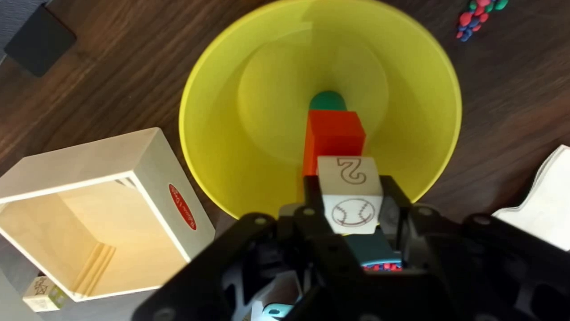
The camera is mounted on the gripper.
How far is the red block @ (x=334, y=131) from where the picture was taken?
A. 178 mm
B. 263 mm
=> A.
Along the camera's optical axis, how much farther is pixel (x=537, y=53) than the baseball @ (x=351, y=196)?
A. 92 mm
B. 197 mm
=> A.
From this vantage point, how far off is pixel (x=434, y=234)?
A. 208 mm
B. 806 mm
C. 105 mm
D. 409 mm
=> C.
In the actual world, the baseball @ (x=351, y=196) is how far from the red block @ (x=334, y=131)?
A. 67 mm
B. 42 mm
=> B.
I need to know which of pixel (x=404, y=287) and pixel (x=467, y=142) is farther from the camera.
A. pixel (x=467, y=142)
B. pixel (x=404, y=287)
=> A.
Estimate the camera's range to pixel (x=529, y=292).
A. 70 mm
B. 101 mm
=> B.
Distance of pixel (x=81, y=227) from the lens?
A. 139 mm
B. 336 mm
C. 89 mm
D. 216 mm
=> B.
